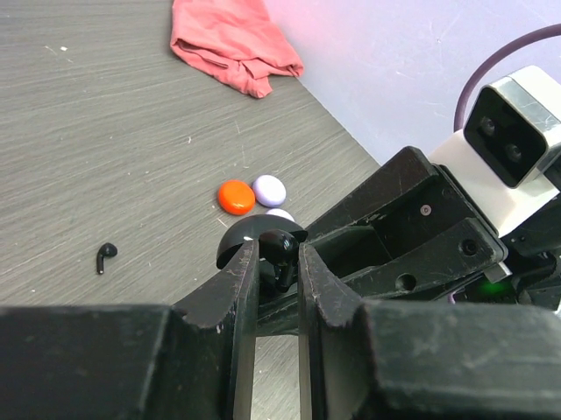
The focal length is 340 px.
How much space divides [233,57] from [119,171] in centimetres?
33.1

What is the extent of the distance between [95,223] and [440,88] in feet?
1.91

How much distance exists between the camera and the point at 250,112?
1.900 ft

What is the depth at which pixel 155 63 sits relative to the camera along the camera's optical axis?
537 mm

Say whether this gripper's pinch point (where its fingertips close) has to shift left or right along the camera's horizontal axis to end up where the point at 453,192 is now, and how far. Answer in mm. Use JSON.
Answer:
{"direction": "right", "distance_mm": 90}

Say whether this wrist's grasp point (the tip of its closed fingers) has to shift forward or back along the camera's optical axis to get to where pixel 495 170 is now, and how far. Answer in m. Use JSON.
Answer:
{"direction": "forward", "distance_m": 0.022}

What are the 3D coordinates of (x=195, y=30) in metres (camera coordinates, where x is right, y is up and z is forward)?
(-0.147, 0.313, 0.588)

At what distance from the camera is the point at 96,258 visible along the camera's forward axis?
337 mm

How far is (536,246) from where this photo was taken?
0.21 meters

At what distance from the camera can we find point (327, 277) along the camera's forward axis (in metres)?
0.10

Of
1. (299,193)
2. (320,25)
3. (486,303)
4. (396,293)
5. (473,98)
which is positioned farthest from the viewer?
(320,25)

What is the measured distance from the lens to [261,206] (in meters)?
0.48

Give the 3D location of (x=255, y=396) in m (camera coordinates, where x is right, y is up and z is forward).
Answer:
(-0.025, -0.184, 0.338)

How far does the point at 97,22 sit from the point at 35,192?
1.079ft

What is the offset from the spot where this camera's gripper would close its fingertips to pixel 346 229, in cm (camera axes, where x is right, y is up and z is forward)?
(3.7, 0.7, 3.2)

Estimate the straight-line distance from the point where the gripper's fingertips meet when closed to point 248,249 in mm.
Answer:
19

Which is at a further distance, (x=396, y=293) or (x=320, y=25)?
(x=320, y=25)

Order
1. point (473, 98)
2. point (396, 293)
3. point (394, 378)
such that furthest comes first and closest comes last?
point (473, 98) > point (396, 293) > point (394, 378)

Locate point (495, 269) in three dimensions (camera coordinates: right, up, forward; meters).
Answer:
(0.102, -0.027, 0.161)

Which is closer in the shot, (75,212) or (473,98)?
(75,212)

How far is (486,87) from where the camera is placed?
15.4 cm

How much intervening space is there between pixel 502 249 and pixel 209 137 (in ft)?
1.39

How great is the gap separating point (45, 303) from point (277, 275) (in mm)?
259

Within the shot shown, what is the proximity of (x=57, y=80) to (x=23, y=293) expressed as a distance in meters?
0.28

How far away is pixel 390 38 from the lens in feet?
2.03

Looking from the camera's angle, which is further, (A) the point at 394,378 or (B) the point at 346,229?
(B) the point at 346,229

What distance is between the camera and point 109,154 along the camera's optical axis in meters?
0.41
